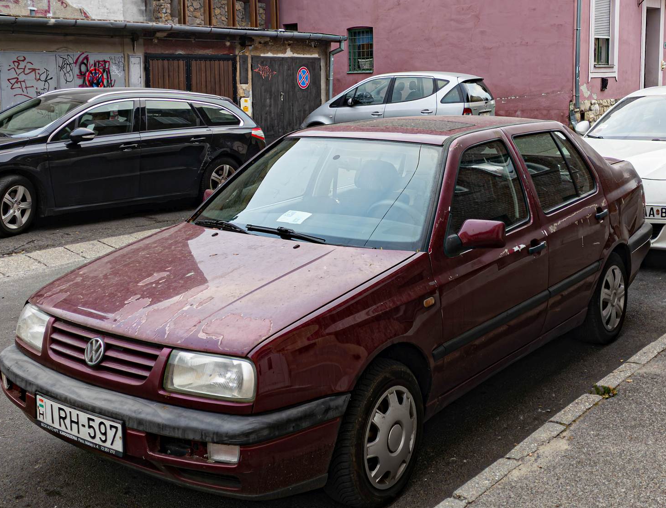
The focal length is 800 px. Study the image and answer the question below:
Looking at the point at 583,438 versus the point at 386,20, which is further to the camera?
the point at 386,20

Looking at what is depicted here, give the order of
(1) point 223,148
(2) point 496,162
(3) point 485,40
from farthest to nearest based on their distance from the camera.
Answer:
1. (3) point 485,40
2. (1) point 223,148
3. (2) point 496,162

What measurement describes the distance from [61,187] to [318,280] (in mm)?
6825

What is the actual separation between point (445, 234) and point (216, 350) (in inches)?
52.3

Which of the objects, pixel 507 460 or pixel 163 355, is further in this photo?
pixel 507 460

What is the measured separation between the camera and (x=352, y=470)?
3.14m

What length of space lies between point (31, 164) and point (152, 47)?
7037mm

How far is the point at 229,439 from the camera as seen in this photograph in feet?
9.31

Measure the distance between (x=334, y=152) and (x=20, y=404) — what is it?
2.04m

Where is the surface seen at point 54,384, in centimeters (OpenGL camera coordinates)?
(-114, -53, -326)

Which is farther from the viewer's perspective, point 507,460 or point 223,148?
point 223,148

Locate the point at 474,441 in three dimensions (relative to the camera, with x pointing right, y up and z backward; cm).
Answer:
(71, -94, -401)

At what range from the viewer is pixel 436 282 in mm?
3615

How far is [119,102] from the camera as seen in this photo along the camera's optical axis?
1000 centimetres

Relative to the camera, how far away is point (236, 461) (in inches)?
113

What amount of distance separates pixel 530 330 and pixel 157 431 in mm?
2228

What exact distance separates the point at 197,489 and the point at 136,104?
26.1 feet

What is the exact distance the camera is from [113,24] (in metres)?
14.0

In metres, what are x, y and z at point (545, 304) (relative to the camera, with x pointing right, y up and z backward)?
(1.18, -0.28, -4.43)

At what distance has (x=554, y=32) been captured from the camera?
19.3 meters

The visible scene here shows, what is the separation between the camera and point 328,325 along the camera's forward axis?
10.2ft

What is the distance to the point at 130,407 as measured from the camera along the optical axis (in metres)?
3.00

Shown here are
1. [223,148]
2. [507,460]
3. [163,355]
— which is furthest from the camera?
[223,148]
